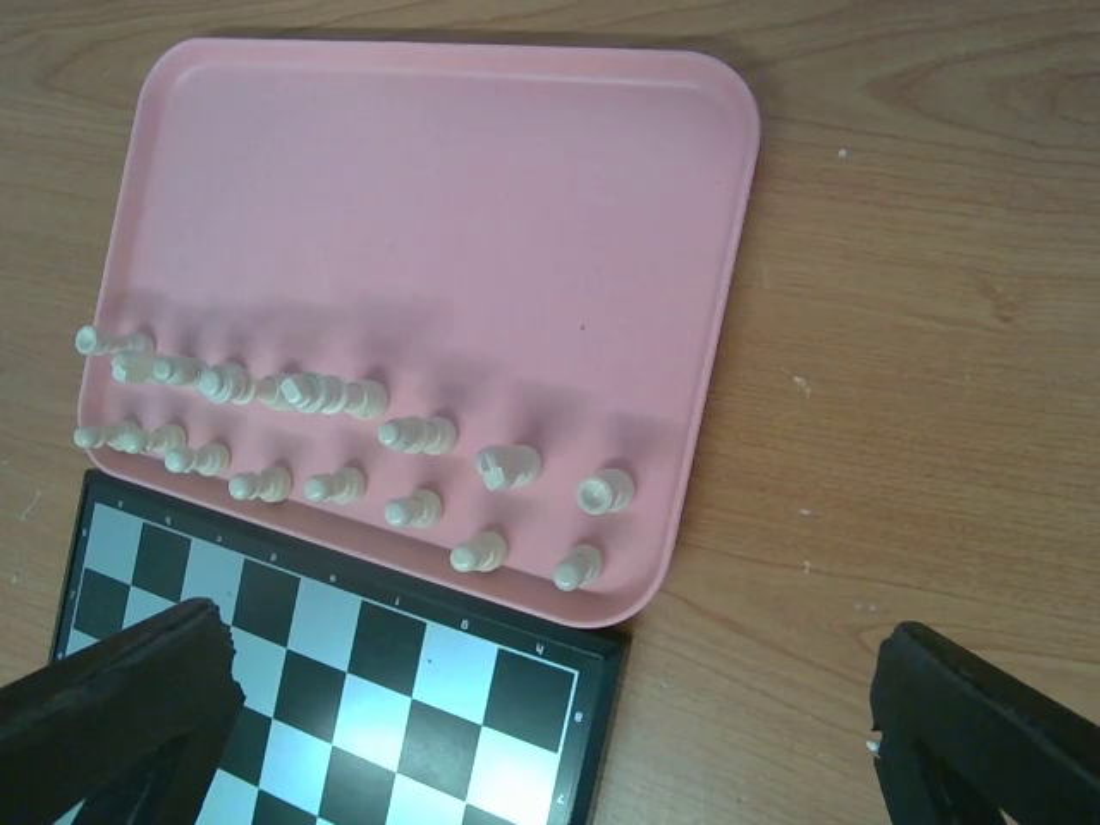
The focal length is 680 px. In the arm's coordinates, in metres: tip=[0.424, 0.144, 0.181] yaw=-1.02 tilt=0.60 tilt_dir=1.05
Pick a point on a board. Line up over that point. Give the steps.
Board: at (406, 700)
Going straight down, the gripper lands at: (700, 531)
Gap right in the image ≈ -0.115 m
Gap up in the image ≈ -0.071 m
Image right, in the arm's axes = (cos(yaw), sin(yaw)) = (cos(-1.02), sin(-1.02)) = (0.523, -0.852)
Image up, in the arm's axes = (-sin(yaw), cos(yaw)) = (0.852, 0.523)
Move = gap right × image right + gap up × image up = -0.115 × (0.523, -0.852) + (-0.071) × (0.852, 0.523) = (-0.121, 0.061) m
New position = tip + move = (0.424, 0.144) + (-0.121, 0.061) = (0.303, 0.205) m
Length of the move = √((-0.121)² + 0.061²) = 0.136 m
Already lined up (within 0.02 m)? 0.136 ≥ 0.02, so no
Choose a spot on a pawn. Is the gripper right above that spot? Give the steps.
Pawn: at (581, 566)
Going straight down, the gripper lands at: (700, 531)
Gap right in the image ≈ -0.041 m
Gap up in the image ≈ -0.013 m
Image right, in the arm's axes = (cos(yaw), sin(yaw)) = (cos(-1.02), sin(-1.02)) = (0.523, -0.852)
Image up, in the arm's axes = (-sin(yaw), cos(yaw)) = (0.852, 0.523)
Move = gap right × image right + gap up × image up = -0.041 × (0.523, -0.852) + (-0.013) × (0.852, 0.523) = (-0.033, 0.028) m
New position = tip + move = (0.424, 0.144) + (-0.033, 0.028) = (0.391, 0.172) m
Length of the move = √((-0.033)² + 0.028²) = 0.043 m
Lined up (within 0.02 m)? 0.043 ≥ 0.02, so no
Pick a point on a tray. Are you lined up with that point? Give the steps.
Tray: at (494, 231)
Going straight down, the gripper lands at: (700, 531)
Gap right in the image ≈ -0.083 m
Gap up in the image ≈ 0.123 m
Image right, in the arm's axes = (cos(yaw), sin(yaw)) = (cos(-1.02), sin(-1.02)) = (0.523, -0.852)
Image up, in the arm's axes = (-sin(yaw), cos(yaw)) = (0.852, 0.523)
Move = gap right × image right + gap up × image up = -0.083 × (0.523, -0.852) + 0.123 × (0.852, 0.523) = (0.061, 0.135) m
New position = tip + move = (0.424, 0.144) + (0.061, 0.135) = (0.485, 0.279) m
Length of the move = √(0.061² + 0.135²) = 0.148 m
Lined up (within 0.02 m)? 0.148 ≥ 0.02, so no
